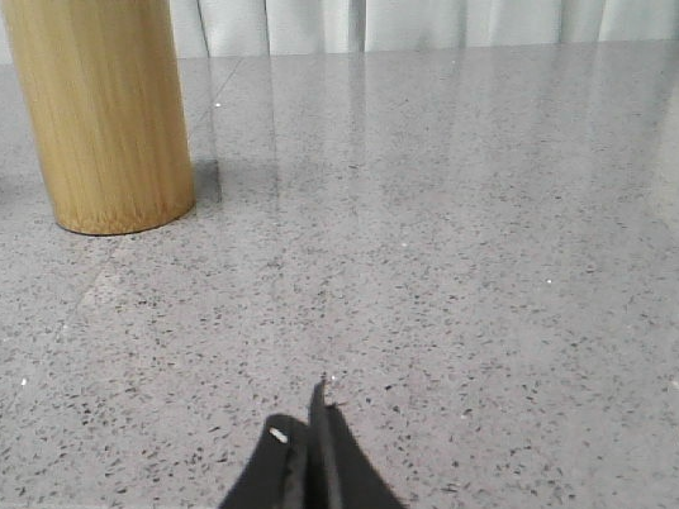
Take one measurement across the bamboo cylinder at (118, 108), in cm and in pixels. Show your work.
Real size ≈ 7.5 cm
Edge pixels: (32, 121), (180, 100)
Size in the image = sqrt((180 - 32)^2 + (121 - 100)^2) = 149 px
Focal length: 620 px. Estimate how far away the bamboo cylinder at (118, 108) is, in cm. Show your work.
Depth = focal length * real size / size in the image = 620 * 7.5 / 149 = 31.2 cm
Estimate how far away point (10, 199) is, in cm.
39.0
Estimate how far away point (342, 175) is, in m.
0.398
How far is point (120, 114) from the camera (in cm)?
30.6
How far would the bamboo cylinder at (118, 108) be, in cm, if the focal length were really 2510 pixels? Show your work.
Depth = focal length * real size / size in the image = 2510 * 7.5 / 149 = 126.3 cm
